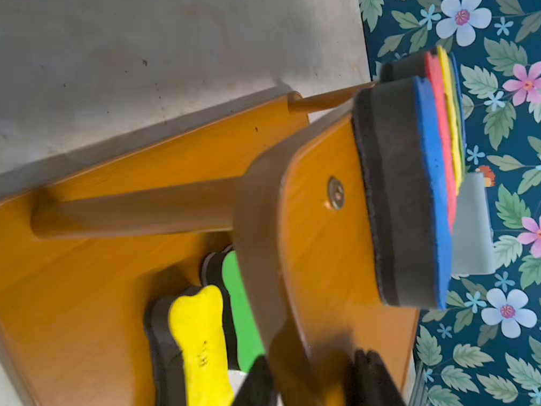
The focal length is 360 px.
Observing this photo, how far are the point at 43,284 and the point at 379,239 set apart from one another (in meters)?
0.145

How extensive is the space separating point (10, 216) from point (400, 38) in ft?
2.197

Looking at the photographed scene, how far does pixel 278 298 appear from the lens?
7.4 cm

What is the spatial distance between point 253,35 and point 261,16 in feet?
0.088

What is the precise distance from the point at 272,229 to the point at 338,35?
0.520 meters

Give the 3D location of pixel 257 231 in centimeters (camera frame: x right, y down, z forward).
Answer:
(-0.2, 0.5, 7.5)

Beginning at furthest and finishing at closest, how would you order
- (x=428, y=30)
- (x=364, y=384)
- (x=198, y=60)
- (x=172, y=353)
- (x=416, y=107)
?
1. (x=428, y=30)
2. (x=198, y=60)
3. (x=172, y=353)
4. (x=416, y=107)
5. (x=364, y=384)

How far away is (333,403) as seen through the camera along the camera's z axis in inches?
3.09

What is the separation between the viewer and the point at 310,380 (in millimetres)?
75

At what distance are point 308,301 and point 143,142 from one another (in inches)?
7.10

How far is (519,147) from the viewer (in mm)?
577

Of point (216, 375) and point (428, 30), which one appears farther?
point (428, 30)

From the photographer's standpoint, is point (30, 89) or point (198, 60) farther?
point (198, 60)

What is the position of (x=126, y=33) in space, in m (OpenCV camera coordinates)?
(-0.085, -0.097, 0.224)

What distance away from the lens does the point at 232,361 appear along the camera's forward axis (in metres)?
0.234

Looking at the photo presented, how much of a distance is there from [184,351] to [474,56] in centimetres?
64.6

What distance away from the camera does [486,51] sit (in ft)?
1.881

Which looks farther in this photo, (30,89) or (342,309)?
(30,89)

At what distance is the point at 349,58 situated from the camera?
55.1 cm

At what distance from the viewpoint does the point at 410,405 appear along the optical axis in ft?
2.155

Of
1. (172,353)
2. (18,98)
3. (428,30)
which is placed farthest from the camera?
(428,30)

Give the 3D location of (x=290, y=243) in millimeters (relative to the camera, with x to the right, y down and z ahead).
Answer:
(4, 8, 75)

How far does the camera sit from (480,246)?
18.46 inches
